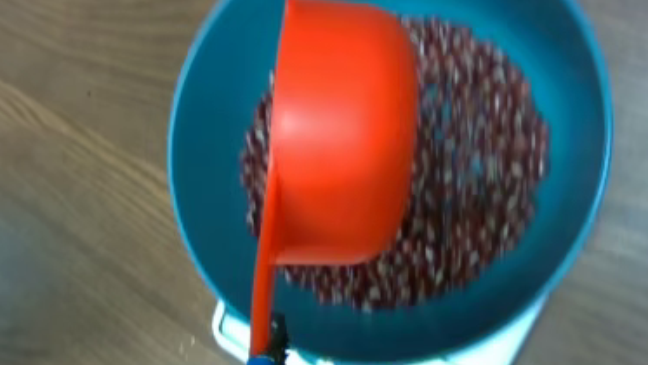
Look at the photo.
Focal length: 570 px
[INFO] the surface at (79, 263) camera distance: 39.0 centimetres
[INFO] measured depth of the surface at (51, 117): 41.0 centimetres
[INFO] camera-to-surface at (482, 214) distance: 24.1 centimetres
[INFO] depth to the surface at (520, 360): 27.7 centimetres
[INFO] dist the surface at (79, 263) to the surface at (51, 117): 11.2 centimetres
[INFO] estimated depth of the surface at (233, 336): 31.9 centimetres
